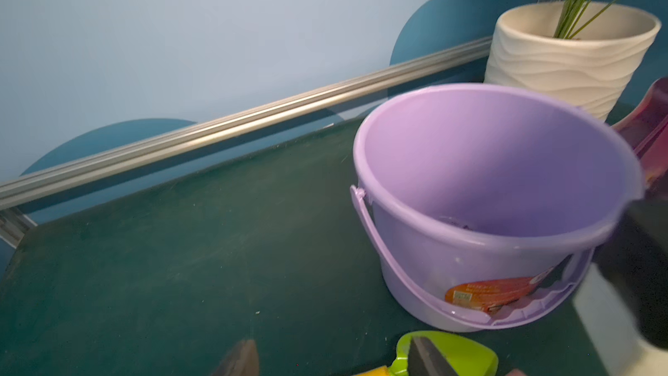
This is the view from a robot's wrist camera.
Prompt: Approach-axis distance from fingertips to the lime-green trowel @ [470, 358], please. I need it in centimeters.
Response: 10.3 centimeters

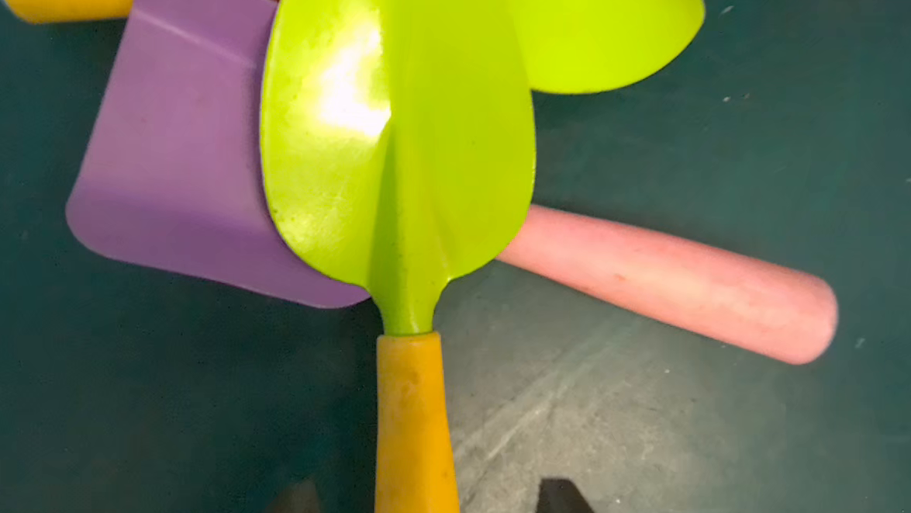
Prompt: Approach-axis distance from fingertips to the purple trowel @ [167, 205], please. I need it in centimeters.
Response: 2.9 centimeters

